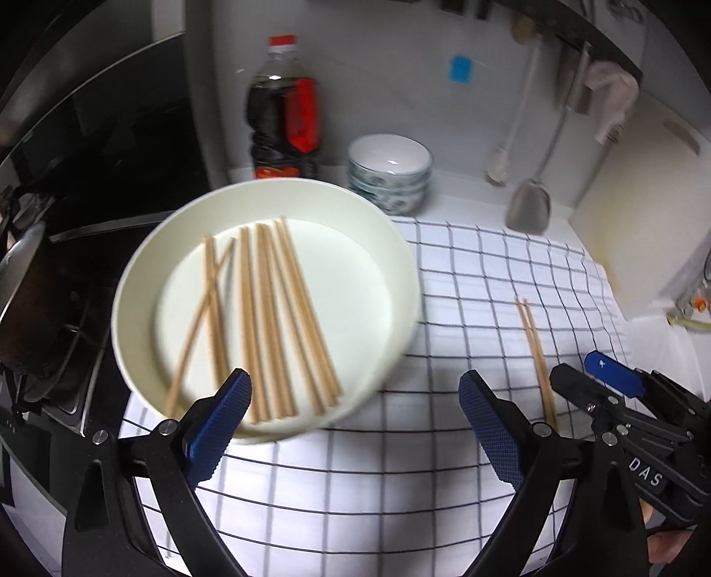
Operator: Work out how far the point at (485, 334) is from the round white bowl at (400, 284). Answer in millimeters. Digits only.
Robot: 128
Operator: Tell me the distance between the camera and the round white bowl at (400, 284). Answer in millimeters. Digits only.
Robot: 260
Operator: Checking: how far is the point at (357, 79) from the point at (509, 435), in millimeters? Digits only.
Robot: 434
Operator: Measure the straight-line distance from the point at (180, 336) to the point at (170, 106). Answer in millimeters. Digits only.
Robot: 303
